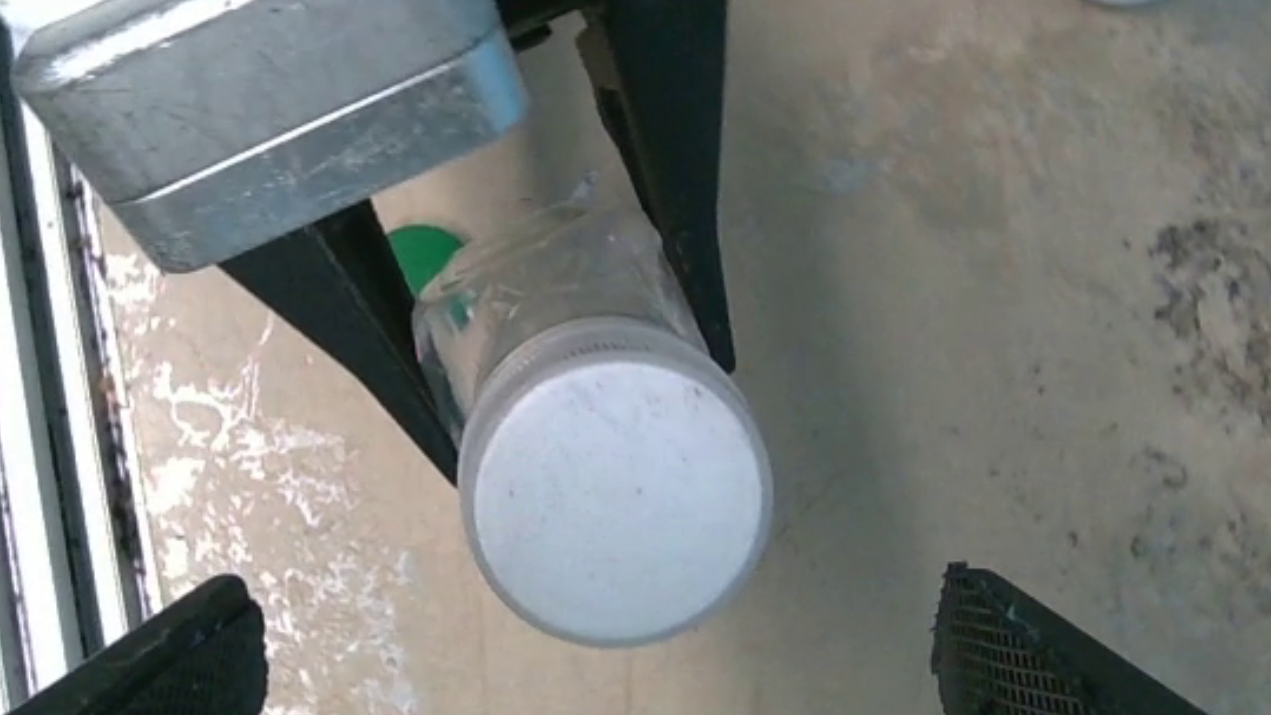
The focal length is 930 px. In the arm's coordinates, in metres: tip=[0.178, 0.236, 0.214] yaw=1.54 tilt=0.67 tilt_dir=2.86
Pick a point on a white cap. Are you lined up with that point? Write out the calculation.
White cap: at (614, 458)
Where the gripper would land if it went straight down: (572, 596)
Error right in the picture ≈ 0.004 m
Error up in the picture ≈ 0.017 m
Picture right, in the arm's axes = (cos(yaw), sin(yaw)) = (cos(1.54), sin(1.54)) = (0.031, 1.000)
Picture up, in the arm's axes = (-sin(yaw), cos(yaw)) = (-1.000, 0.031)
Move = error right * picture right + error up * picture up = 0.004 * (0.031, 1.000) + 0.017 * (-1.000, 0.031) = (-0.017, 0.005) m
Goal = tip + move = (0.178, 0.236) + (-0.017, 0.005) = (0.161, 0.241) m
Length of the move = sqrt((-0.017)^2 + 0.005^2) = 0.018 m
Lined up (within 0.02 m)? 0.018 < 0.02, so yes
